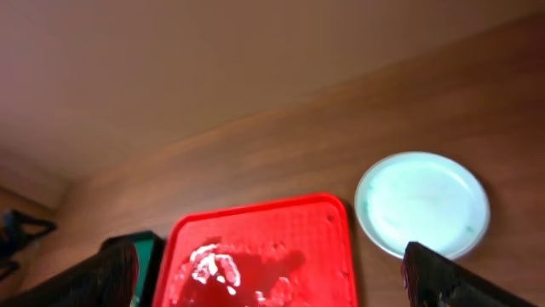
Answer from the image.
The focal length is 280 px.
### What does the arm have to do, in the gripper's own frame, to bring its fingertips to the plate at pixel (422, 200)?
Right 25.2 centimeters / down 19.2 centimeters / forward 31.3 centimeters

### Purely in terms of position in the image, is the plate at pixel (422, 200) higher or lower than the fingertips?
Higher

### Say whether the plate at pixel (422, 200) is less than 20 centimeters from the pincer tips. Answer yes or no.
No

